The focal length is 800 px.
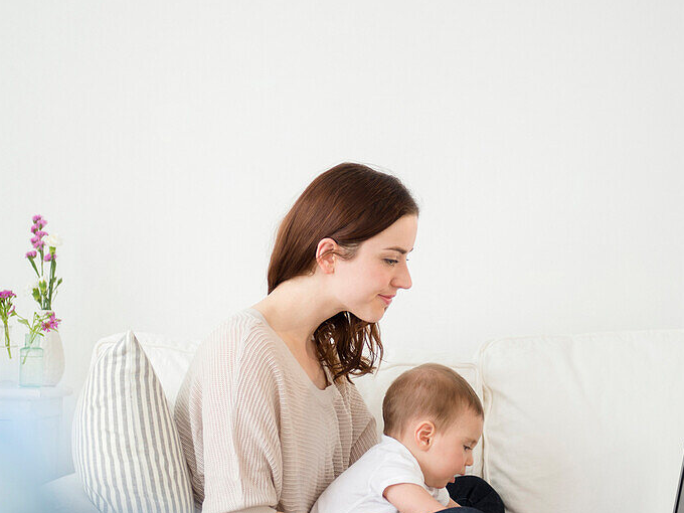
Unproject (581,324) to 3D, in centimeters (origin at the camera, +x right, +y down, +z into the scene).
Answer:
(62, 17, 204)

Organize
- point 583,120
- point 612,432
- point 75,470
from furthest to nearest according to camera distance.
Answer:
point 583,120 → point 612,432 → point 75,470

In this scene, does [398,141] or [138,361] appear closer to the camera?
[138,361]

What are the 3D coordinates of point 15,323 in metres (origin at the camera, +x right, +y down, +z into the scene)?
(-0.88, 0.18, 2.18)

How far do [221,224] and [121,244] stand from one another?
0.93 feet

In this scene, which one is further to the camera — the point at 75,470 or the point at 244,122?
the point at 244,122

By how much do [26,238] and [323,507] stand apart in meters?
1.34

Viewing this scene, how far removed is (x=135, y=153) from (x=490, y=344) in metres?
1.10

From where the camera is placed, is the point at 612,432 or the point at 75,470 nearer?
the point at 75,470

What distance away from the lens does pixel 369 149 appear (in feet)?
7.00

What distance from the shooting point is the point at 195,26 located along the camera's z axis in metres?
2.23

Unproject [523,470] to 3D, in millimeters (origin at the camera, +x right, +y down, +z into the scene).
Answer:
(371, 437, 1623)

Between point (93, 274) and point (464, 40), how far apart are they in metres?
1.18

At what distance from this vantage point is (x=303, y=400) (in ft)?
4.22

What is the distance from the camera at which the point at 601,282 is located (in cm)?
205

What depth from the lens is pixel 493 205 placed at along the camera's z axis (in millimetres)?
2092

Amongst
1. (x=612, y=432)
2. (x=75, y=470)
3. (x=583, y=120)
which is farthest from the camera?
(x=583, y=120)

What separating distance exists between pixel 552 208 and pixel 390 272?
2.76 ft

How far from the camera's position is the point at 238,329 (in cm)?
124

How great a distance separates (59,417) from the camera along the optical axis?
75.0 inches

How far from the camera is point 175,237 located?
7.12 ft

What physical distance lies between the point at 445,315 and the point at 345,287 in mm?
759

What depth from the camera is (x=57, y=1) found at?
2.27 meters
